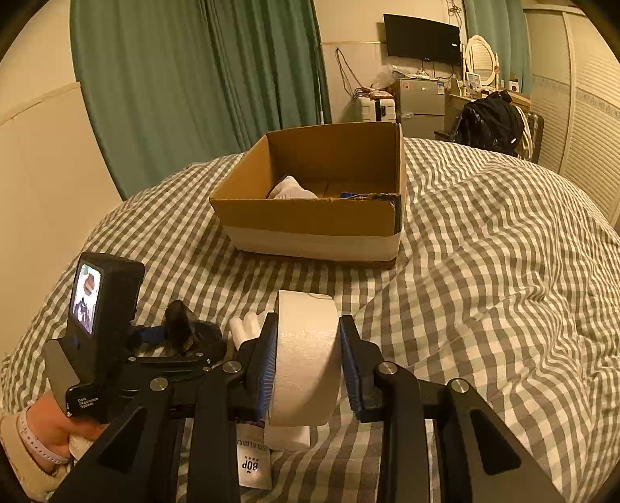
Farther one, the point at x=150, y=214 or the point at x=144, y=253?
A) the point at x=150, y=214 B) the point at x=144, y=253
A
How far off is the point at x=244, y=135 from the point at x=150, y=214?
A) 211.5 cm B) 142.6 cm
A
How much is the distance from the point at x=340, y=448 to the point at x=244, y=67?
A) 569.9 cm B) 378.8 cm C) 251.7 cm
C
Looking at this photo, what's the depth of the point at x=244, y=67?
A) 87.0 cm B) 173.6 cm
B
